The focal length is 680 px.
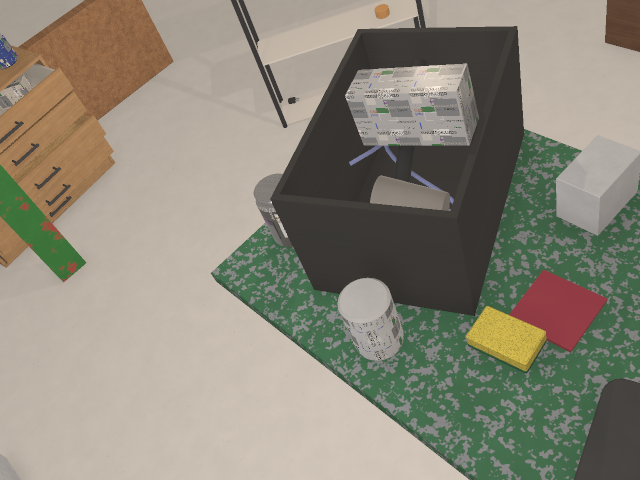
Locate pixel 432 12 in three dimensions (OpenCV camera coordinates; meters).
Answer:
(0.478, -0.967, 2.892)

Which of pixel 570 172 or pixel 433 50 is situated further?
pixel 433 50

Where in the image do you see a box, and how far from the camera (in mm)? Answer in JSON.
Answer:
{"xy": [597, 184], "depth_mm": 964}

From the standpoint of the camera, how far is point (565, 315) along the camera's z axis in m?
0.940

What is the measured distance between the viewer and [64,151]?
96.93 inches

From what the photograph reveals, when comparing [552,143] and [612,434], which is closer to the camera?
[612,434]

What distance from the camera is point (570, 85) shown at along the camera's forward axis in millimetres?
2391

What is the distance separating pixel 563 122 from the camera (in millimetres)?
2289

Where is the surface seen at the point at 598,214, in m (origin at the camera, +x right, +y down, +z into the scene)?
(0.400, -0.037, 0.977)

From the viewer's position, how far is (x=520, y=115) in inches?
44.56

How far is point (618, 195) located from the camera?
995 millimetres

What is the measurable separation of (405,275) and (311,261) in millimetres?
149

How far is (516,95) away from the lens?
3.541 ft

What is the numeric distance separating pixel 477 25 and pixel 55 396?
82.41 inches

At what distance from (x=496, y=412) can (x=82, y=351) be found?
5.532 ft

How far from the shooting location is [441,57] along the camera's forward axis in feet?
3.624

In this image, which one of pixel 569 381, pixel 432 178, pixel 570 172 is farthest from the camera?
pixel 432 178

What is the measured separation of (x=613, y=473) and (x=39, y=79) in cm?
238.9
